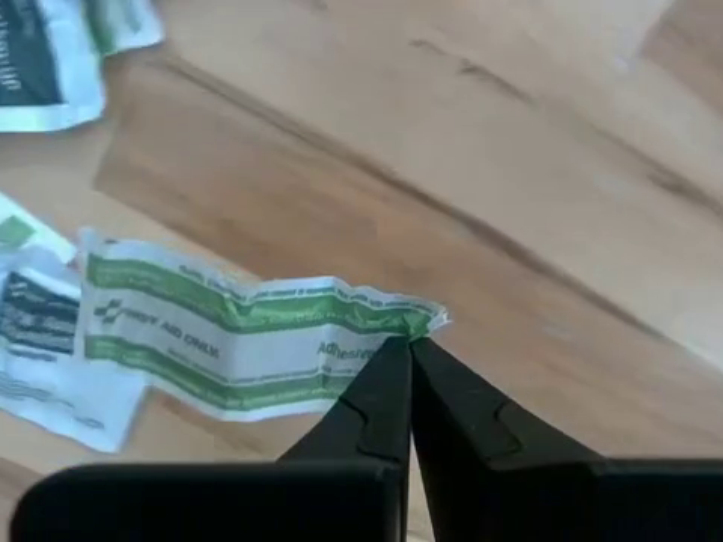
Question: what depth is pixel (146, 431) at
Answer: 5.5 inches.

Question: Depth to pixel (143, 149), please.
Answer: 4.8 inches.

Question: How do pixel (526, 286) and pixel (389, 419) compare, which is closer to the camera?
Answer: Pixel (389, 419).

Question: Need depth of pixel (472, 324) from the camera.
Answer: 5.5 inches.

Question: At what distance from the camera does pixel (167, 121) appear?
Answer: 4.7 inches.

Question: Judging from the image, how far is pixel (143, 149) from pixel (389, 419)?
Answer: 3.7 inches.

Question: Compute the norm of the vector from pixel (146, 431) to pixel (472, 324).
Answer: 3.9 inches.

